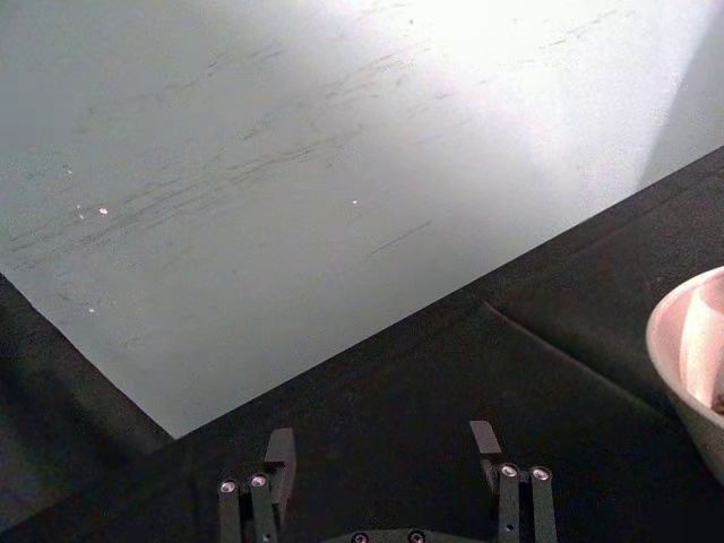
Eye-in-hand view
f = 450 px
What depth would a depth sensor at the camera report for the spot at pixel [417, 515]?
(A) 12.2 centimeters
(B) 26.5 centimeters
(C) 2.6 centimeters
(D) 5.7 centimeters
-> B
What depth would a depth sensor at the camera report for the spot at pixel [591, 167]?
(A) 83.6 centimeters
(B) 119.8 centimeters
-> A
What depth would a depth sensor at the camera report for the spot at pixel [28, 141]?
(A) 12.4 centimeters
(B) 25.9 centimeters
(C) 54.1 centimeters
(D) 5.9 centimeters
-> C
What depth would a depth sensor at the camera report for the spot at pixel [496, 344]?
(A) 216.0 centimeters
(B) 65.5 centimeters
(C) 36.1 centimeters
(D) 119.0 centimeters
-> C
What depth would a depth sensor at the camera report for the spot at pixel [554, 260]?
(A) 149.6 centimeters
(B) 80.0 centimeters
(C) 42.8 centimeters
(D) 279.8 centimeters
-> C
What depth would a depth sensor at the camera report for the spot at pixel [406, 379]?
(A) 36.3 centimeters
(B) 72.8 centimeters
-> A
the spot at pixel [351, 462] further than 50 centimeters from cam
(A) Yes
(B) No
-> B
